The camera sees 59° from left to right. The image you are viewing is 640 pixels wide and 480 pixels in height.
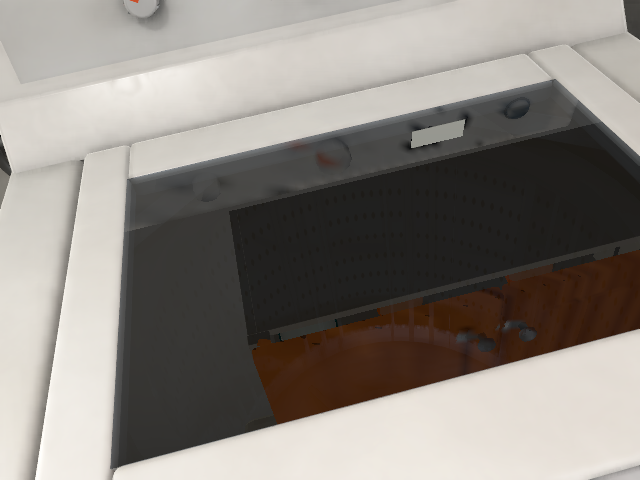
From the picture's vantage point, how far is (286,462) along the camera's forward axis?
31.6 centimetres

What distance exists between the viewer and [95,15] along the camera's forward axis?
547mm

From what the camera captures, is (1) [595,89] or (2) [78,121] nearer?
(1) [595,89]

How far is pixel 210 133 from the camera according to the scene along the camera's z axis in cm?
56.6

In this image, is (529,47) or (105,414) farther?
(529,47)

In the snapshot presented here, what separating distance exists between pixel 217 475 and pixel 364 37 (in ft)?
1.494

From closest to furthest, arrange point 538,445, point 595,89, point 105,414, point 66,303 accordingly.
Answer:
point 538,445 → point 105,414 → point 66,303 → point 595,89

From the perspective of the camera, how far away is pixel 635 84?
551 mm

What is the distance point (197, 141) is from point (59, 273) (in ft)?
0.589

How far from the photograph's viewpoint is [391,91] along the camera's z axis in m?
0.577

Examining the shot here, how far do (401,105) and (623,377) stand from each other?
32.6cm

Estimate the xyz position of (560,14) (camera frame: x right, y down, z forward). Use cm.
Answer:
(25.9, -24.3, 61.4)

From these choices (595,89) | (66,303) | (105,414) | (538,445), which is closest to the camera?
(538,445)

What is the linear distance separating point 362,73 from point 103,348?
14.99 inches

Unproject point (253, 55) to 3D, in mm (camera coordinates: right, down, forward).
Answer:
(-69, -191, 589)

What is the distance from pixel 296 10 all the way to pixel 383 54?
0.101 meters

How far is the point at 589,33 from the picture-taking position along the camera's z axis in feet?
2.033

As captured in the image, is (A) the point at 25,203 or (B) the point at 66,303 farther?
(A) the point at 25,203

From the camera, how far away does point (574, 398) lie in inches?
12.61

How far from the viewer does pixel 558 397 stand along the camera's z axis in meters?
0.322

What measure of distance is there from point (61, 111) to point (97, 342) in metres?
0.294

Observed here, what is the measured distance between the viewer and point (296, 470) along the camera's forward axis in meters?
0.312

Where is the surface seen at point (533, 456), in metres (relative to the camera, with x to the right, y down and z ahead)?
(0.113, 0.114, 0.300)
